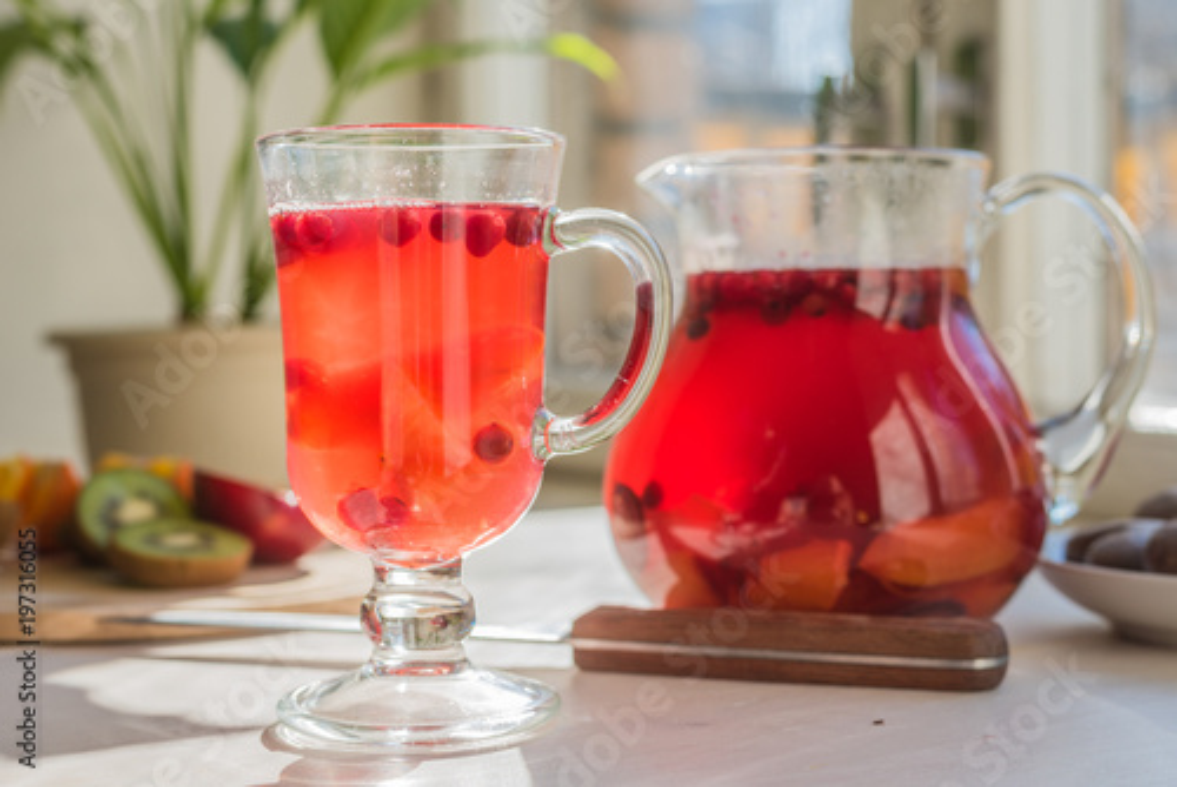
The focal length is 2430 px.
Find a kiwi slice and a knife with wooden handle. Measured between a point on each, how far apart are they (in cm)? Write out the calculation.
Kiwi slice: pixel (177, 552), depth ≈ 77.0 cm
Knife with wooden handle: pixel (721, 642), depth ≈ 62.4 cm
Gap in the image plane ≈ 16.5 cm
Depth gap = 77.0 − 62.4 = 14.6 cm
Total distance = √(gap in the image plane² + depth gap²) = √(16.5² + 14.6²) = 22.0 cm
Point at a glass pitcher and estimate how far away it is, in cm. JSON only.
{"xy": [850, 389], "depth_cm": 64.8}
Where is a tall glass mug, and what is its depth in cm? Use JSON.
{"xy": [429, 399], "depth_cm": 59.6}
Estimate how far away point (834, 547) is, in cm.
64.2
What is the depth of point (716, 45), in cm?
142.8
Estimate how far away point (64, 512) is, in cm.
83.2
